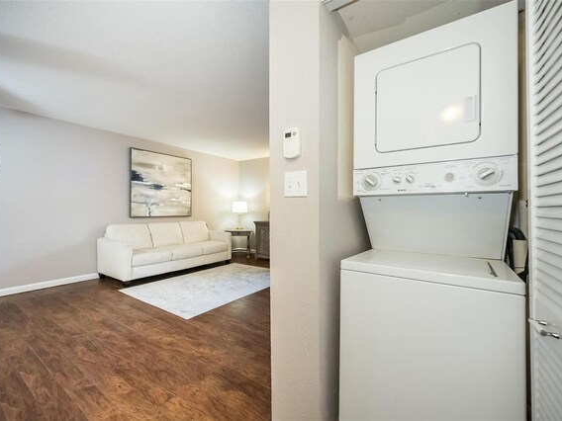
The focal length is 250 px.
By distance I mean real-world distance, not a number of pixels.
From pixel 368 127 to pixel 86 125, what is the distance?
167 inches

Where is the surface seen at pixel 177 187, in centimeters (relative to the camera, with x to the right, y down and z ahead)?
(-203, -46, 488)

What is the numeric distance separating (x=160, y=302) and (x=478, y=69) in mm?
3263

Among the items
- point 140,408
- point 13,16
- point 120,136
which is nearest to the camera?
point 140,408

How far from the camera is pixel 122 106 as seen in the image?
3041 mm

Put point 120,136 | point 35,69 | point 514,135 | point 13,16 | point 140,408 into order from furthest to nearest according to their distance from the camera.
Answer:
point 120,136 > point 35,69 > point 13,16 > point 140,408 > point 514,135

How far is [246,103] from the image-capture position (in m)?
2.99

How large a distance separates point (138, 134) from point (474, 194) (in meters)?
4.62

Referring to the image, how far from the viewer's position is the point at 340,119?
4.19ft

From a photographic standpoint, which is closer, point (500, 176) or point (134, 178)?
point (500, 176)

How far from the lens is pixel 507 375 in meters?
0.81

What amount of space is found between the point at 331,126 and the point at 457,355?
1018mm

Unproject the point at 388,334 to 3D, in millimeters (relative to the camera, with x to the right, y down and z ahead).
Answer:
(424, 491, 992)

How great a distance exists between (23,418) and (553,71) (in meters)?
2.58

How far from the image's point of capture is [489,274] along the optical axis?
2.95 feet

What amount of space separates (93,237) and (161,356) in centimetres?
295

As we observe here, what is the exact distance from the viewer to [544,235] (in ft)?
2.41

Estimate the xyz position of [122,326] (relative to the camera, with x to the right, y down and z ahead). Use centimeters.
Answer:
(-145, 106, 227)

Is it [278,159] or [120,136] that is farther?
[120,136]

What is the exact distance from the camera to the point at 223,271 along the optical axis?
431 centimetres

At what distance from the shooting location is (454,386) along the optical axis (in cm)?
88

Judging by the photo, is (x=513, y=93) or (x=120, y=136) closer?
(x=513, y=93)

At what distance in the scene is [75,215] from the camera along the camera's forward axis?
365 cm
